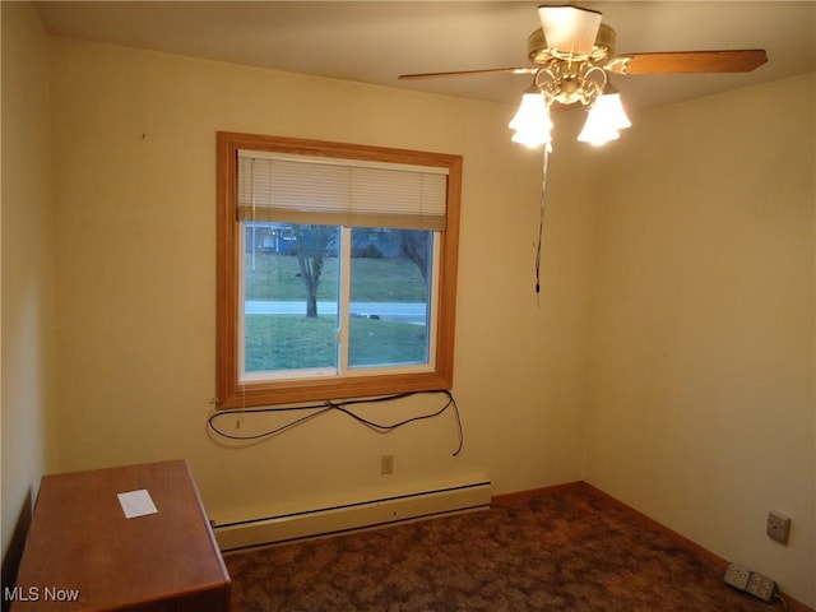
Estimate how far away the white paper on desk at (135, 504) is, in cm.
181.4
